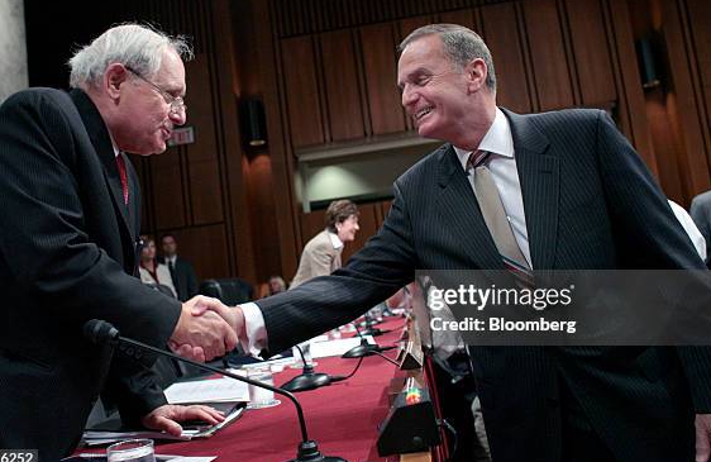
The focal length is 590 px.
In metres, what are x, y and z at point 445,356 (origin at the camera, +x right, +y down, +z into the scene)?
(0.41, 0.57, 2.71)

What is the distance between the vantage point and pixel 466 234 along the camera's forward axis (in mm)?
1357

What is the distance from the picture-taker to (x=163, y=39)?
1.53 meters

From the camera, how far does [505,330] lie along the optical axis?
4.29ft

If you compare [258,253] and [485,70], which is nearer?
[485,70]

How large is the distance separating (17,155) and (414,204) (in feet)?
2.95

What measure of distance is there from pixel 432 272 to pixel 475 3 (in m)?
7.33

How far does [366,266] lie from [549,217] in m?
0.53

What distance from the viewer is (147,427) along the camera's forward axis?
4.48 ft

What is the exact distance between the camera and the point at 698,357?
1.21 m

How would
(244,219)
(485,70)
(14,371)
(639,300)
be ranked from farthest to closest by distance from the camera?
(244,219) > (485,70) > (639,300) > (14,371)

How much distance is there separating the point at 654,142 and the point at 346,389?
7.73 meters

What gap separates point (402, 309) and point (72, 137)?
3.66 meters

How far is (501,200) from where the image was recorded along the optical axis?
4.55ft

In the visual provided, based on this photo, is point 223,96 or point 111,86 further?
point 223,96

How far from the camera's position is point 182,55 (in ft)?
5.89

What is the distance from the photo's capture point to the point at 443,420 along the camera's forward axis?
45.5 inches

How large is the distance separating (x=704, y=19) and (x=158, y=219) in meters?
7.55

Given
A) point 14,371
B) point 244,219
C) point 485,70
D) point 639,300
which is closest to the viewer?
point 14,371

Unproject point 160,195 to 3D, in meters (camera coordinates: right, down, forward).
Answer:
(-2.72, -0.49, 8.18)

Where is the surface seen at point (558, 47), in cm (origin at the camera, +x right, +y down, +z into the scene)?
(264, -239, 771)

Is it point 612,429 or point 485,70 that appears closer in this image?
point 612,429

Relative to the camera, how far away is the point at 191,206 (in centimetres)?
813
